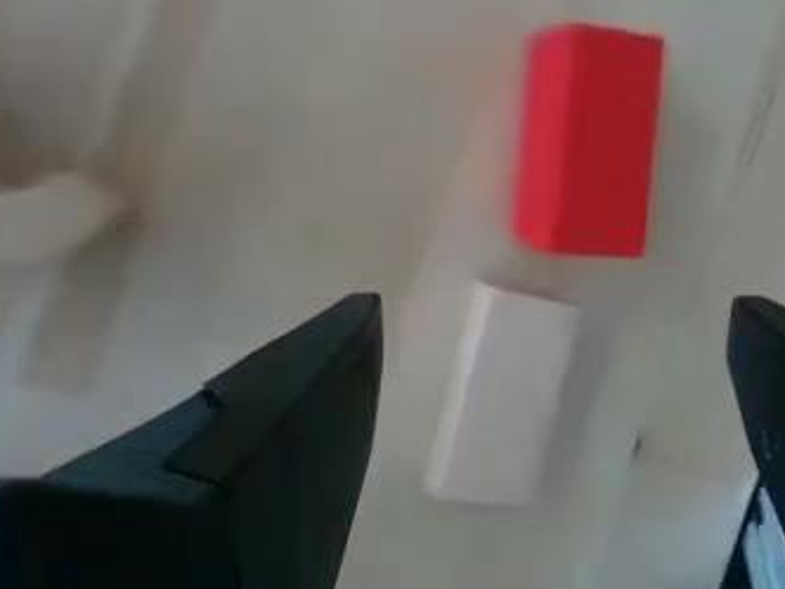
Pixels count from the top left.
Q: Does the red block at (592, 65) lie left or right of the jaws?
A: Right.
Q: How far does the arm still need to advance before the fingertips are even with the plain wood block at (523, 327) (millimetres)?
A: Estimated 98 millimetres.
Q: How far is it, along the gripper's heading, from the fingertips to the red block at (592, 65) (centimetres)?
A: Estimated 10.2 centimetres.
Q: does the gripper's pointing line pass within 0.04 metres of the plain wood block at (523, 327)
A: No.
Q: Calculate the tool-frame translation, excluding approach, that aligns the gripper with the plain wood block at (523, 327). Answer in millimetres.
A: You'd move 4 millimetres to the left and 54 millimetres down.
